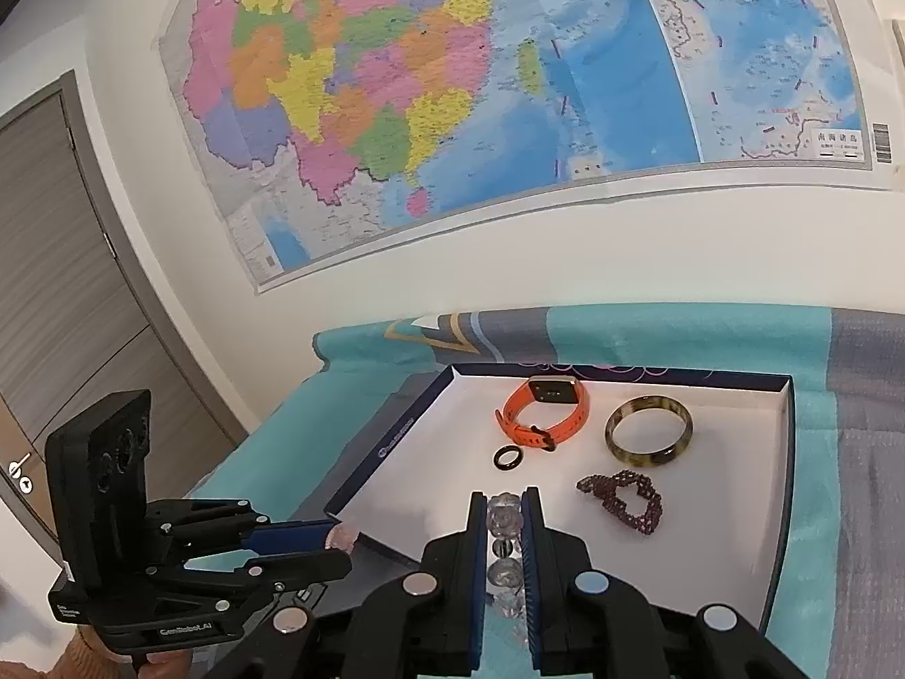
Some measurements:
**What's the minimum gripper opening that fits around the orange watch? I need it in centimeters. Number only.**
6.9

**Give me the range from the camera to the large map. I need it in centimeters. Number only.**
31.5

